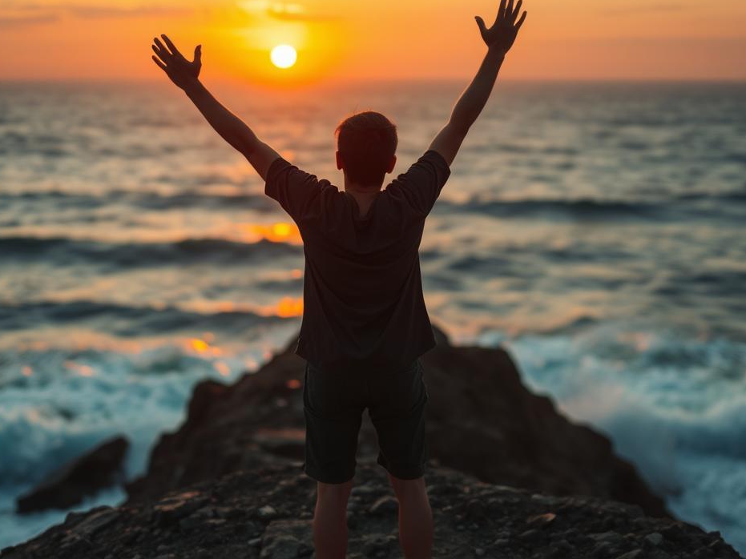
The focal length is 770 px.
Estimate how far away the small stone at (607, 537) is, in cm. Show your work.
Edges: (591, 538), (623, 535)
Real size ~ 16.6 cm
Size in the image = sqrt((623 - 591)**2 + (538 - 535)**2) = 32 px
Depth = focal length * real size / size in the image = 770 * 16.6 / 32 = 399.4 cm
